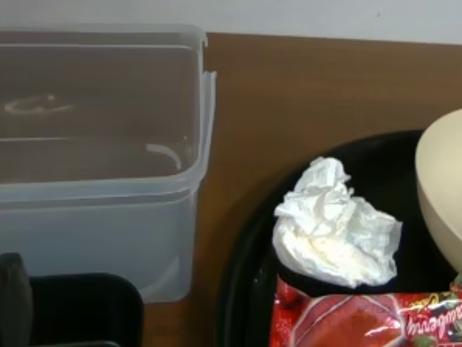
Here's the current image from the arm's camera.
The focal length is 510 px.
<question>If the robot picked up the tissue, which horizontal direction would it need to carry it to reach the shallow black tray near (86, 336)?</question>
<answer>left</answer>
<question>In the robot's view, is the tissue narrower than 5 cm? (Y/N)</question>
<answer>N</answer>
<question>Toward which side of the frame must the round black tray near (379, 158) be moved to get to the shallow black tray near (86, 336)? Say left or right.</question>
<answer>left</answer>
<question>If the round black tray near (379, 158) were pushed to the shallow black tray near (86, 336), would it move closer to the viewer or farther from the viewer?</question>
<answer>closer</answer>
